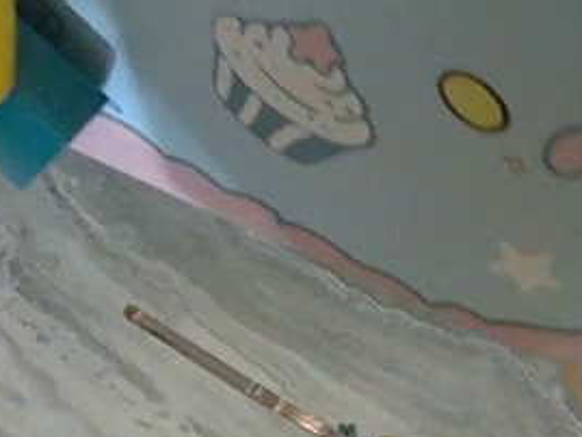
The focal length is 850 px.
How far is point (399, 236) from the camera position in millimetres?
84

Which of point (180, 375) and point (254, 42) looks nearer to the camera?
point (254, 42)

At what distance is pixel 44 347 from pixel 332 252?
9.8cm

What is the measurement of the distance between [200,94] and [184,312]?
0.089 m

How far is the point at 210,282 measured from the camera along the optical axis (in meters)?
0.166

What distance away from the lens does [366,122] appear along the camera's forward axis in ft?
0.241

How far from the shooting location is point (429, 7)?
0.060m

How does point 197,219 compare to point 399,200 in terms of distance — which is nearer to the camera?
point 399,200

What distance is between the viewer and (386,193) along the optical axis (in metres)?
0.080

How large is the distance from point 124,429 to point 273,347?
0.033m

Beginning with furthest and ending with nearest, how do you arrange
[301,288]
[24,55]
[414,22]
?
1. [301,288]
2. [24,55]
3. [414,22]

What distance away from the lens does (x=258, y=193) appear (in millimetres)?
92

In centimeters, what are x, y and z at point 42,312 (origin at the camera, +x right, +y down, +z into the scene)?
(-5.0, 1.9, 17.5)

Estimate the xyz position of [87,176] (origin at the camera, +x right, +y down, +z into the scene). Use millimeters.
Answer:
(-42, -9, 179)

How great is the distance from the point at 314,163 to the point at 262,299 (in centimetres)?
8.4

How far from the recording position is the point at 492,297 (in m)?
0.085

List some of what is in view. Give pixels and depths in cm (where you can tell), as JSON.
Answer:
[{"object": "padlock", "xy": [50, 96], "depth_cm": 8.5}, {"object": "key", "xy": [226, 373]}]

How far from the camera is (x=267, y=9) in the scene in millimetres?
69
